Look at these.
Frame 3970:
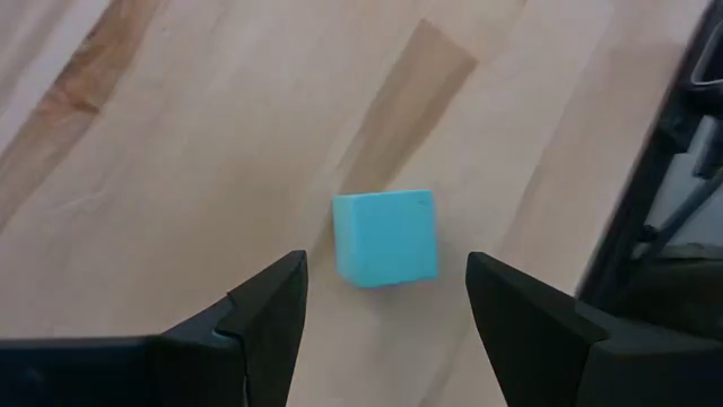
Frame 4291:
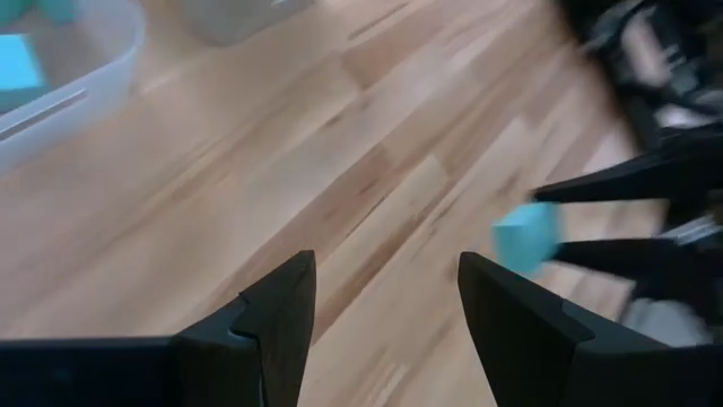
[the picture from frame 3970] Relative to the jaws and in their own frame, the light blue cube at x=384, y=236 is 3 millimeters left, 4 millimeters up and 16 millimeters forward.
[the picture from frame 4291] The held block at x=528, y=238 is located 108 millimeters from the end effector's fingertips.
